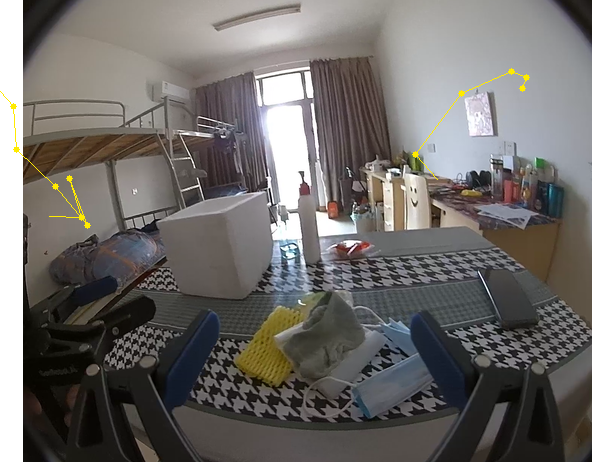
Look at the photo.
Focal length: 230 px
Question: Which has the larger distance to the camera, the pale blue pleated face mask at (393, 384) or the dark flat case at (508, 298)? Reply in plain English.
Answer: The dark flat case is further.

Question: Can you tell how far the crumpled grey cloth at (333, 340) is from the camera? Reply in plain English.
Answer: The crumpled grey cloth at (333, 340) sits about 257 mm away.

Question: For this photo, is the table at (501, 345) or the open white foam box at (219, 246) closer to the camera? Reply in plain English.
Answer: The table.

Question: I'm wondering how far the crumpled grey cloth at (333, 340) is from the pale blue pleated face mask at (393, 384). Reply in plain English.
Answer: It's about 101 mm.

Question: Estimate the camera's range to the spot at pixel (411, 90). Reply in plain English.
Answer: Somewhere near 2131 mm.

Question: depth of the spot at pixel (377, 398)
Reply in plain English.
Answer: Estimated at 161 mm.

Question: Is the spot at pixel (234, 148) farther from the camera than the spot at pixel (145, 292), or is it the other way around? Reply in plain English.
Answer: I'd go with the spot at pixel (234, 148).

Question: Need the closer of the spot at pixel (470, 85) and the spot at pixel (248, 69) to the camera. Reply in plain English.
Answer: Closer: the spot at pixel (470, 85)

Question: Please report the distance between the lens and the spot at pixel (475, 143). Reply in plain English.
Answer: That's 1241 mm.

